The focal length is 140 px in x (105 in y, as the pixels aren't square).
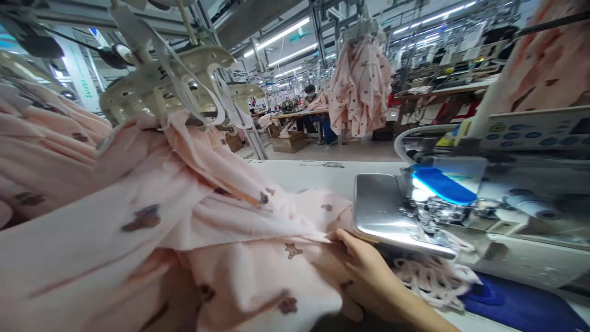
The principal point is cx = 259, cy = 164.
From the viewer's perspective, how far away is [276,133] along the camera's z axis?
290.6cm

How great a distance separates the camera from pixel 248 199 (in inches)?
10.72

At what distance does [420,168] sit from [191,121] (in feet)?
1.187

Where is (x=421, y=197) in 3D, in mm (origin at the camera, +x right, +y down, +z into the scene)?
(238, 65, 212)

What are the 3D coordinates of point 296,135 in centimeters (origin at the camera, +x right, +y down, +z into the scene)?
(60.9, -63.3, 242.0)

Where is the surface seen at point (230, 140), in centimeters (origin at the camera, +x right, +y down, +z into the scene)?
(-52.9, -57.1, 259.0)

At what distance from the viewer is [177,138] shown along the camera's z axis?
22.2 centimetres

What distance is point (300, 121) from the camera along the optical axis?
2.706 m

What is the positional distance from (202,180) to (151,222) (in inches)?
4.70

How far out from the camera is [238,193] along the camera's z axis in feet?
0.885

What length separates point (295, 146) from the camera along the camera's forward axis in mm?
2382

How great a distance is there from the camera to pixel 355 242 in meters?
0.236

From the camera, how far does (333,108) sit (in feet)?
5.192

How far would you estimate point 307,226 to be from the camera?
34.8 centimetres
